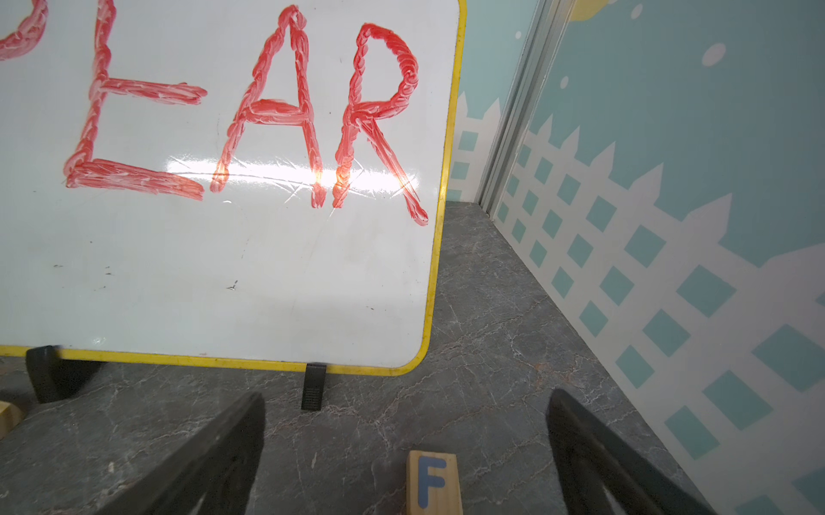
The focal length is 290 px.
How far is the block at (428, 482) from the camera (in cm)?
17.6
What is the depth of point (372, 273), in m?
0.215
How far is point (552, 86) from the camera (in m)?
0.412
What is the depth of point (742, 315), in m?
0.214
